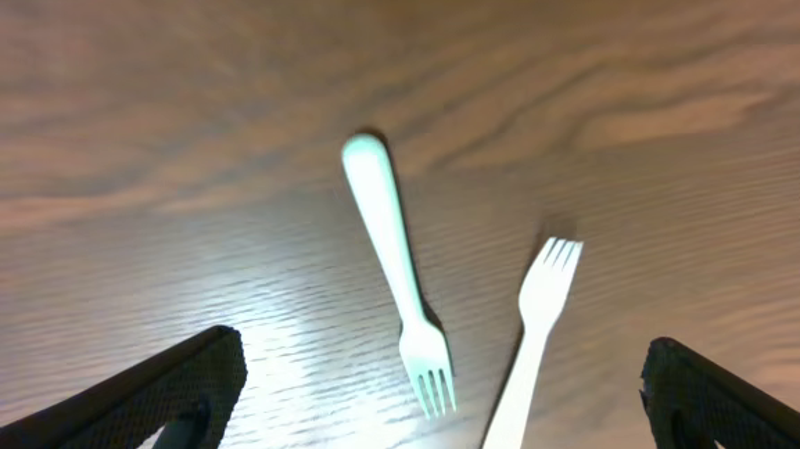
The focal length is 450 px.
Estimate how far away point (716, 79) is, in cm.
24.9
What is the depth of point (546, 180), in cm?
24.9
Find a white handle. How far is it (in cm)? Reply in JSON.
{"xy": [365, 154], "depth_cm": 22.7}
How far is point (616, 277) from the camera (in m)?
0.27
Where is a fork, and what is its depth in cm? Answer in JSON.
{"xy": [423, 351], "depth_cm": 25.4}
